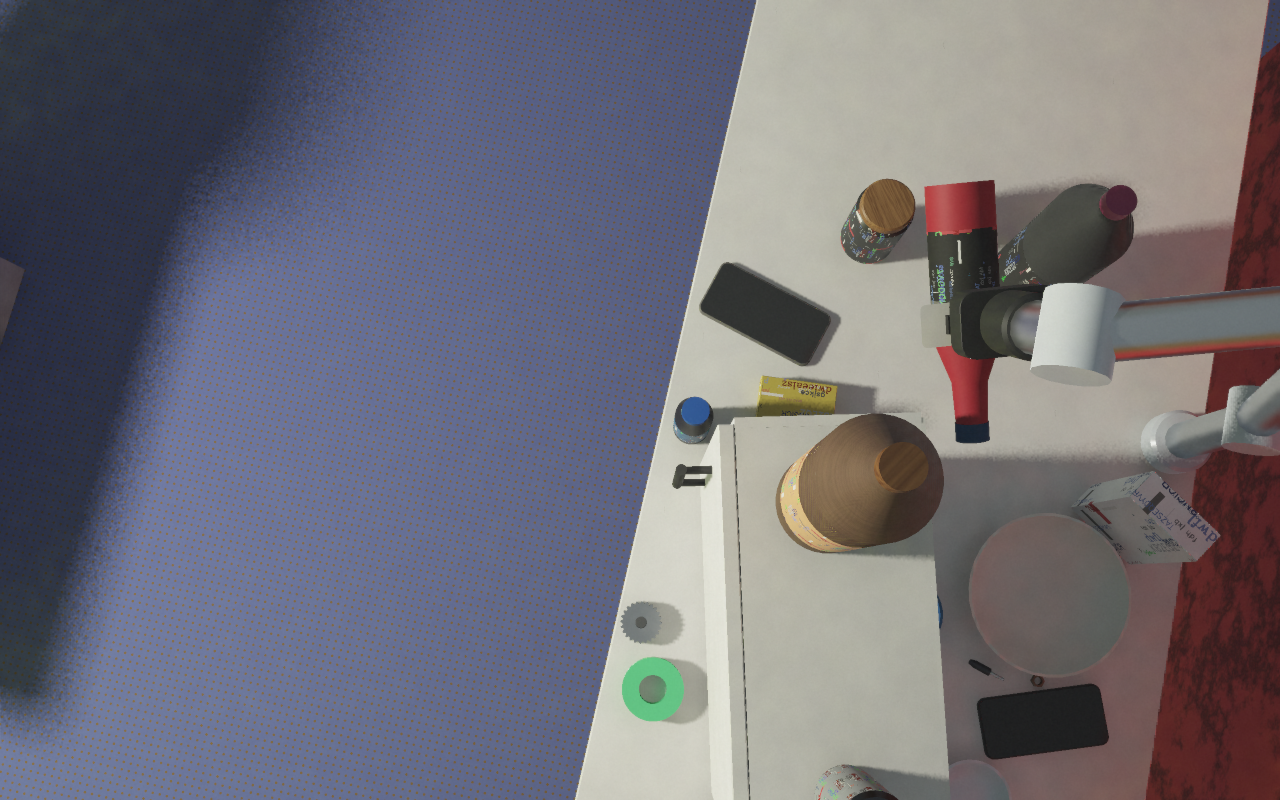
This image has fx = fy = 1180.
**Question:** The bowl at (1050, 595) and the jar at (878, 221): distance?
**Answer:** Roughly 0.48 m.

**Question:** If I'm looking through this camera, how far away is the bottle at (955, 270)?
**Answer:** Roughly 1.02 m.

**Question:** Determine whether the bowl at (1050, 595) is positioned at a distance of less than 0.8 m from the camera.
**Answer:** No.

**Question:** Find the distance between the spot at pixel (715, 752) and the bottle at (955, 270).
**Answer:** Roughly 0.55 m.

